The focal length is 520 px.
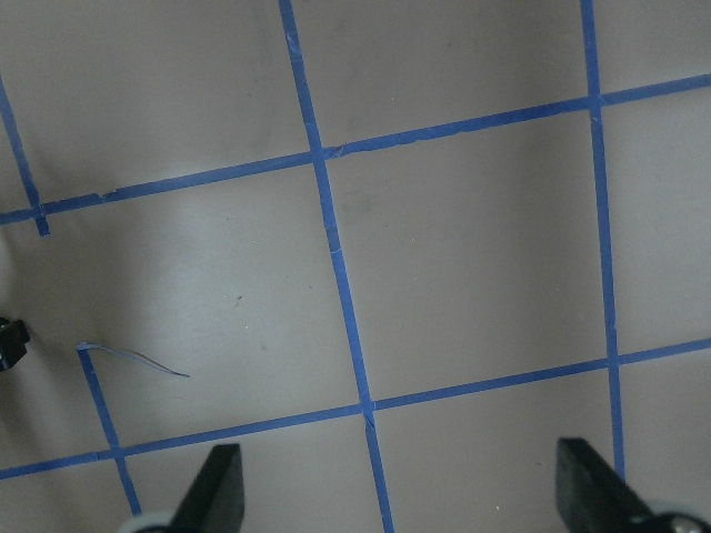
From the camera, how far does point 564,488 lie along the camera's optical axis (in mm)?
139

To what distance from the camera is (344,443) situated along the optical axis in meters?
0.50

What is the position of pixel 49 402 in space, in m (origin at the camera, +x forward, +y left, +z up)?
(0.483, 0.289, -0.128)

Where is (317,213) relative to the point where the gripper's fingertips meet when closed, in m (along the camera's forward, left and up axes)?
(0.290, 0.047, 0.104)

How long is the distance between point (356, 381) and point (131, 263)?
0.23 meters

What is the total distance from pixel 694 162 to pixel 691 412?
0.800 ft

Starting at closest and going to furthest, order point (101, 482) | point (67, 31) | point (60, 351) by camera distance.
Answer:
1. point (67, 31)
2. point (60, 351)
3. point (101, 482)

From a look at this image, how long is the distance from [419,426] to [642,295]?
242 millimetres

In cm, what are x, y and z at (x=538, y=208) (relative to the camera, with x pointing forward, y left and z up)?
(45.4, -15.9, 5.1)

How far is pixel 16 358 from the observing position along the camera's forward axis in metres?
0.43

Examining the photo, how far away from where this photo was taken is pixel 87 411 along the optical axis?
1.595 ft

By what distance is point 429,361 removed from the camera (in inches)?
19.12

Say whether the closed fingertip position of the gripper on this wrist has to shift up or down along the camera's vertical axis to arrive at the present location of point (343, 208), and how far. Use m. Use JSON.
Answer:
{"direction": "up", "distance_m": 0.108}

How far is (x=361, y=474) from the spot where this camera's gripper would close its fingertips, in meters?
0.38

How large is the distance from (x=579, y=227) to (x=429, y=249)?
13.5 cm

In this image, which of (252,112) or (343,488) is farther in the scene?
(343,488)

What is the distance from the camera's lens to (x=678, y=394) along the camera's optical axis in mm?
501

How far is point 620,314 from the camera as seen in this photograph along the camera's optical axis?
1.574 feet

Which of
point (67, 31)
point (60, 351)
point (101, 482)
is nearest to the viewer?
point (67, 31)

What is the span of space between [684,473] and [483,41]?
467 mm

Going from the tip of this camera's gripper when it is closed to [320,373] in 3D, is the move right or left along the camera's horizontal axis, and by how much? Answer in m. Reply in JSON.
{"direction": "left", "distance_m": 0.047}

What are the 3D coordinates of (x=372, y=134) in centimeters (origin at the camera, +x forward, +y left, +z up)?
(43.6, -1.3, 11.1)

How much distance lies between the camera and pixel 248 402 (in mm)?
490

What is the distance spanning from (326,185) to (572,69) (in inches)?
8.92

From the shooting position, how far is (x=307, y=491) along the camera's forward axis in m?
0.51

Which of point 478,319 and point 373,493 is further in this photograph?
point 373,493

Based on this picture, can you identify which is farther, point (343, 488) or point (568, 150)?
point (343, 488)
